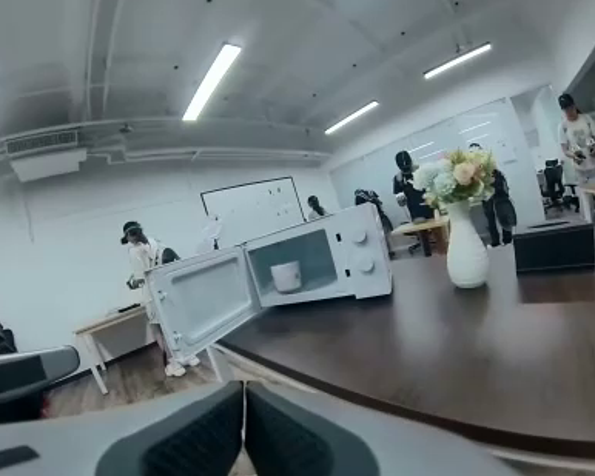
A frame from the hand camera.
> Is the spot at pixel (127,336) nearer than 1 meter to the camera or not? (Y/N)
N
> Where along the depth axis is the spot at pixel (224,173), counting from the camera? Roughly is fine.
Judging by eye, the spot at pixel (224,173) is 4.4 meters from the camera.
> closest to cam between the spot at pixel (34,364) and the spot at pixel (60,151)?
Out of the spot at pixel (34,364) and the spot at pixel (60,151), closest to the camera is the spot at pixel (34,364).
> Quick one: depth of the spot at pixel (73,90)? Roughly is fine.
Seen from the camera, the spot at pixel (73,90) lies at a depth of 1.8 meters.
